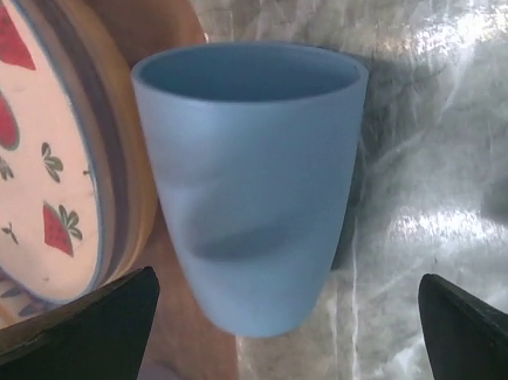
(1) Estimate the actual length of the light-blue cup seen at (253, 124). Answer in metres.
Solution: approximately 0.114 metres
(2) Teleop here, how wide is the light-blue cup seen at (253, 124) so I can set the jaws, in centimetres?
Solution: approximately 6.5 centimetres
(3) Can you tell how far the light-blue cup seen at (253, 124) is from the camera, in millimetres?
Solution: approximately 126 millimetres
